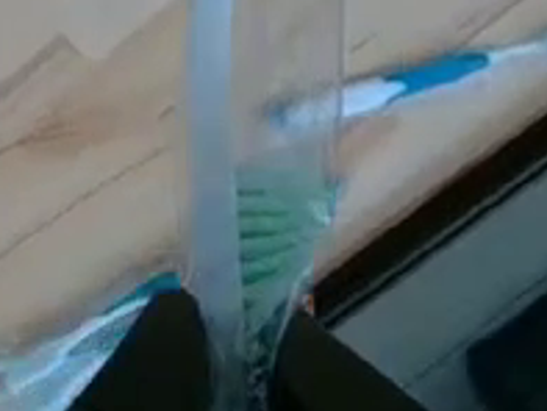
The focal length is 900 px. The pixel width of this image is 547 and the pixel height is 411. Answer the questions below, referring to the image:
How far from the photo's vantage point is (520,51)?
0.46 m

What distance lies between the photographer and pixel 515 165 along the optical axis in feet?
1.67

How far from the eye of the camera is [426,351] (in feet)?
9.41

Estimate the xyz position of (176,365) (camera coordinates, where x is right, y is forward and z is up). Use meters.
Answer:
(-0.009, 0.083, -0.015)

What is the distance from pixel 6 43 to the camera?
30.2 centimetres

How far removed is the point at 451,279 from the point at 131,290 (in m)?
2.28

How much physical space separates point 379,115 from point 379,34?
5.0 centimetres

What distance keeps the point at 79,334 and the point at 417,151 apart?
0.634 ft

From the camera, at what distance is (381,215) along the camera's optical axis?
49.8cm

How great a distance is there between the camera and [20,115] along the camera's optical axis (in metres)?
0.33

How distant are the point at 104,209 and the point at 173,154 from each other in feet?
0.13

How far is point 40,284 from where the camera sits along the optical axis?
39.6 centimetres

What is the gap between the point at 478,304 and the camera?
2.83 metres

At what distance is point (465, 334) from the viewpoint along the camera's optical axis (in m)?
2.92

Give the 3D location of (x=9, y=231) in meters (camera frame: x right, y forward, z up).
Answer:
(-0.110, 0.365, -0.011)

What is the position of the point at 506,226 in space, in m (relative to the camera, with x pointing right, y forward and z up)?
(0.618, 2.571, -0.054)

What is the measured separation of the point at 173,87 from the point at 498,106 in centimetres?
19.8
